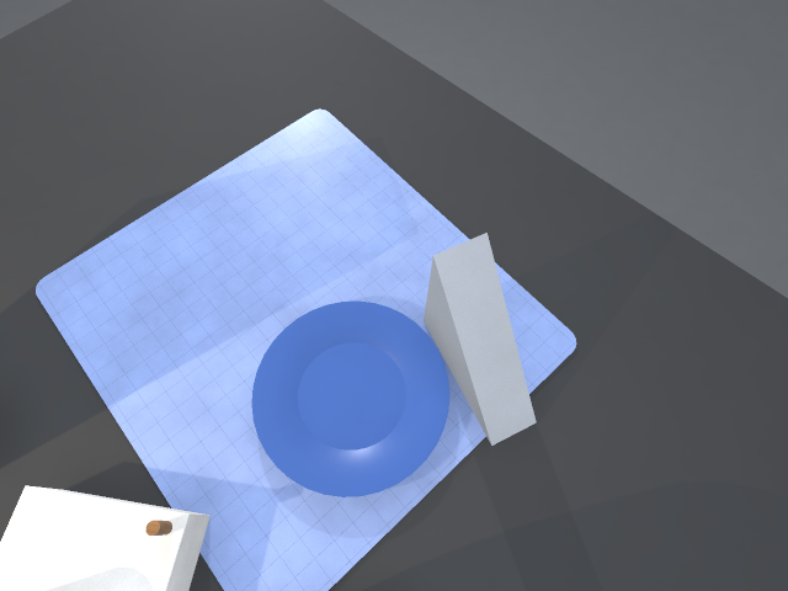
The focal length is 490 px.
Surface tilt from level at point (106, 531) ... 0 degrees
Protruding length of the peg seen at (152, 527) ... 2.0 centimeters
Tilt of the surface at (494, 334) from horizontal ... 44 degrees
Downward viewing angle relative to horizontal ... 65 degrees
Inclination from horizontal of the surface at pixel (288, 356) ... 14 degrees
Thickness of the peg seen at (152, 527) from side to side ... 0.9 centimeters
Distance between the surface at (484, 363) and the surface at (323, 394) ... 13.8 centimeters
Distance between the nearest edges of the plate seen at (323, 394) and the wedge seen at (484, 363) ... 0.4 centimeters
